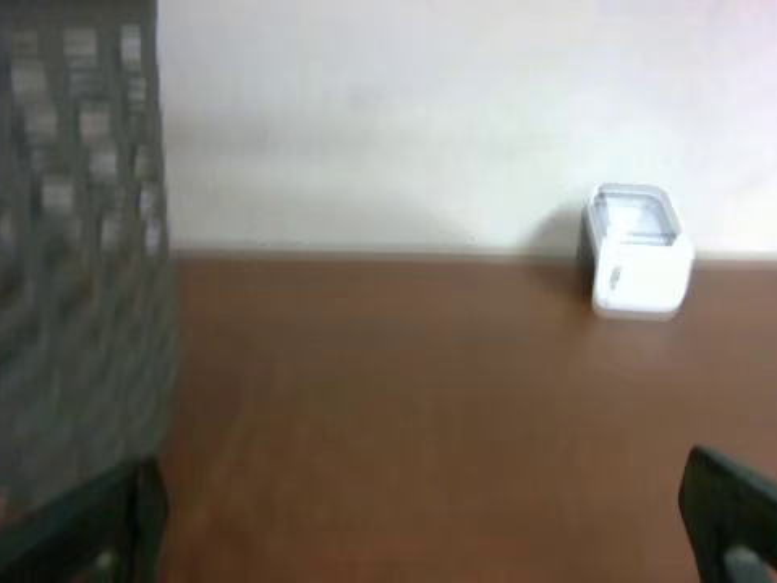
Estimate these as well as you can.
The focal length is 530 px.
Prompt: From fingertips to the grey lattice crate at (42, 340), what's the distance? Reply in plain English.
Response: The distance separating the grey lattice crate at (42, 340) from the fingertips is 182 millimeters.

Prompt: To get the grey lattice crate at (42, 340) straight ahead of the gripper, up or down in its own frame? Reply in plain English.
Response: In the tool frame, the vertical direction toward the grey lattice crate at (42, 340) is down.

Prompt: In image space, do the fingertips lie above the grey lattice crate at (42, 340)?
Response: No.

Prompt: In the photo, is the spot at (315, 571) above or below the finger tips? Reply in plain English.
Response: In the photo, the spot at (315, 571) is below the finger tips.

